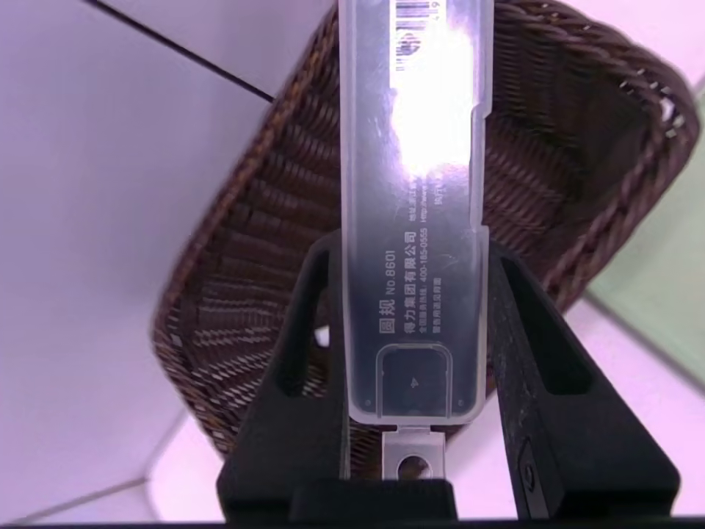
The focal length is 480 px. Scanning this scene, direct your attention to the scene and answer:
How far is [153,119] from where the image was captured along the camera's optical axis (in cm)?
26.3

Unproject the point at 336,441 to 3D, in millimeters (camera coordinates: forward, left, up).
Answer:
(93, 3, -35)

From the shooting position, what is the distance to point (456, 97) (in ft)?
0.446

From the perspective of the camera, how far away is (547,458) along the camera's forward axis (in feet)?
0.301

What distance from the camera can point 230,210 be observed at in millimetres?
304

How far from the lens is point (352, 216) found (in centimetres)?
14.5

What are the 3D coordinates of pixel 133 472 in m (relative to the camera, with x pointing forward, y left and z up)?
(0.481, 0.219, -0.208)

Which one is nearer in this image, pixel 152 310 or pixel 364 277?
pixel 364 277

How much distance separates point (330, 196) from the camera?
345 millimetres

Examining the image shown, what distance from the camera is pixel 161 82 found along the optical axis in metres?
0.253

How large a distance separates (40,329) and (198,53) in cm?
19.7

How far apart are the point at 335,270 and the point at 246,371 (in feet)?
0.749

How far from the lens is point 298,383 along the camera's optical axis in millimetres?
110

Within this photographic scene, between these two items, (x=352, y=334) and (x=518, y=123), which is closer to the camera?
(x=352, y=334)

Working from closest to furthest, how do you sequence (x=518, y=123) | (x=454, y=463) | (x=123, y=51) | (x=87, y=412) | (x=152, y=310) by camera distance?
(x=123, y=51)
(x=518, y=123)
(x=454, y=463)
(x=152, y=310)
(x=87, y=412)

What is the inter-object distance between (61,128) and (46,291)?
10.6 cm

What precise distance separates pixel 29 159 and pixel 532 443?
0.255m
